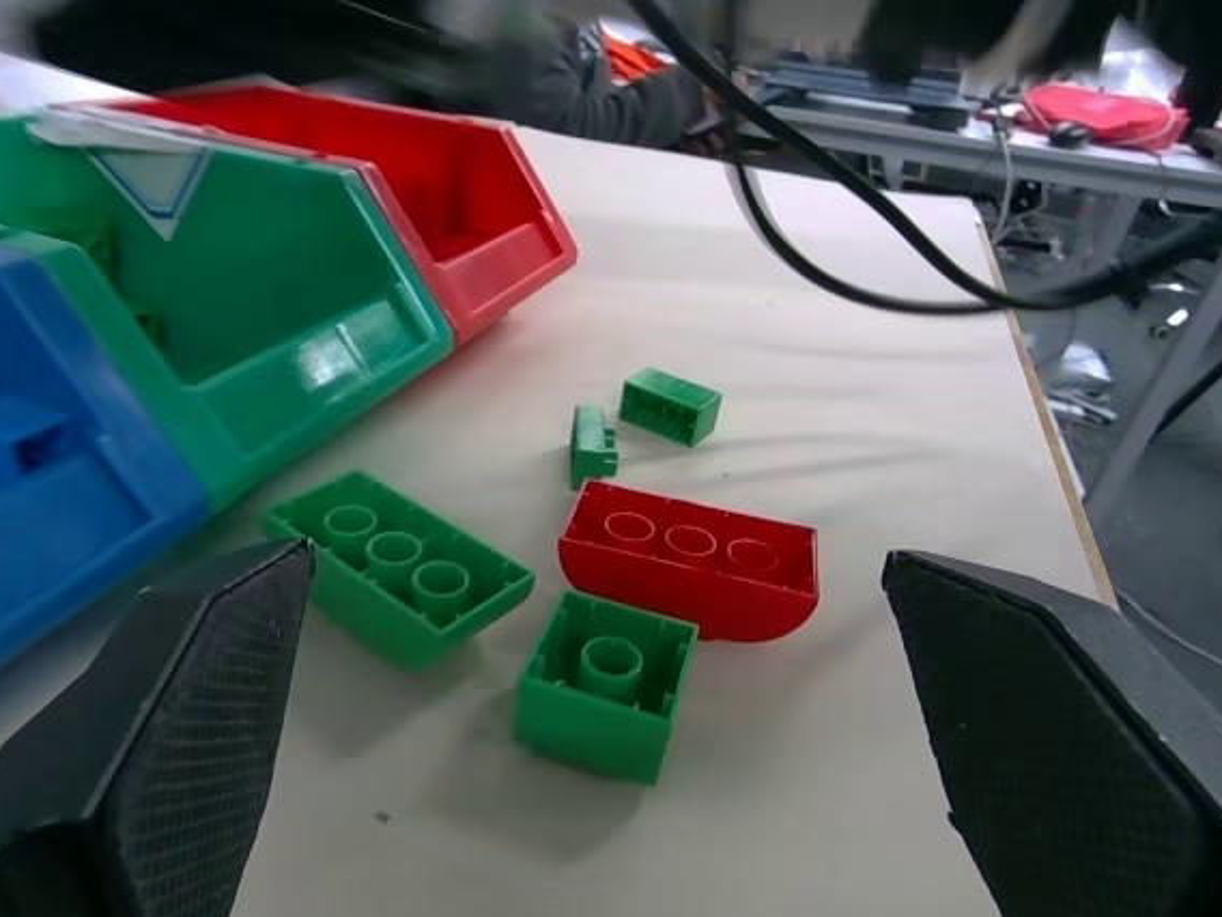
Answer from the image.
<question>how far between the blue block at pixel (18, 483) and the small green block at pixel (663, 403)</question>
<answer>approx 19.7 centimetres</answer>
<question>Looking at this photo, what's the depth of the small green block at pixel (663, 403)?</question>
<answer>I'd say 29.3 centimetres.</answer>
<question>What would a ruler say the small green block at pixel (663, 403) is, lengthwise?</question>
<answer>Around 3.5 centimetres, longest side.</answer>
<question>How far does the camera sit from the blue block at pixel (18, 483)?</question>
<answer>It's roughly 15.9 centimetres from the lens.</answer>
